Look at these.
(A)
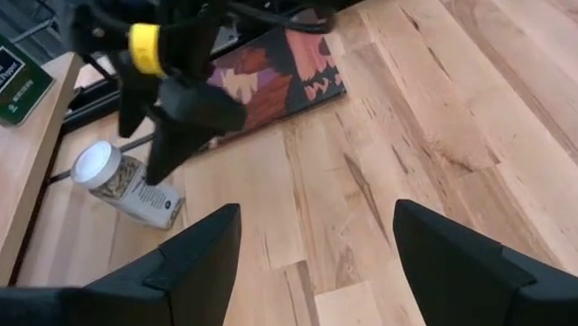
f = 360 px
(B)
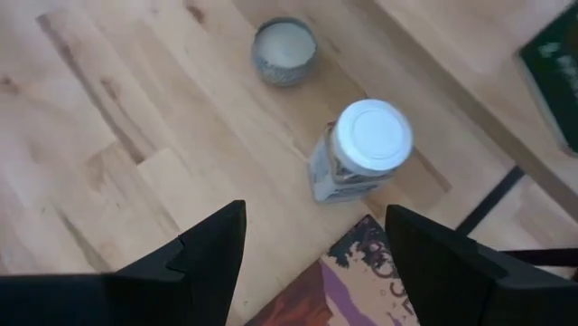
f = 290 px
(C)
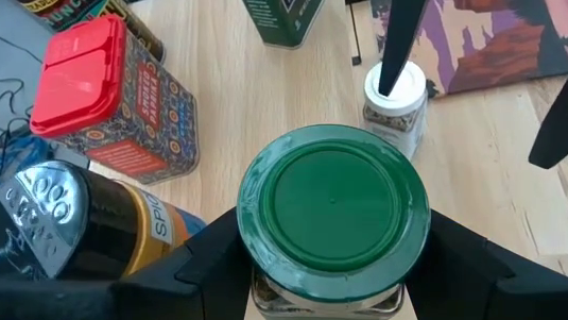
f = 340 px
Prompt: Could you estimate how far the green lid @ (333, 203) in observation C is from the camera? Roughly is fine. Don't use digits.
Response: eight centimetres

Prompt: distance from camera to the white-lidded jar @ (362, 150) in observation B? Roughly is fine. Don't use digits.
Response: sixteen centimetres

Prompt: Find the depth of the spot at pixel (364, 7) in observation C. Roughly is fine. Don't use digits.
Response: forty-one centimetres

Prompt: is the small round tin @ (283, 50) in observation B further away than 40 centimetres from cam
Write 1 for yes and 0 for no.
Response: 0

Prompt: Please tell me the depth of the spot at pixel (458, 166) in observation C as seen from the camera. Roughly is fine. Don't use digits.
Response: thirty-two centimetres

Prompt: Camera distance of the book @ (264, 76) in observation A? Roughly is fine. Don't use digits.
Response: forty-four centimetres

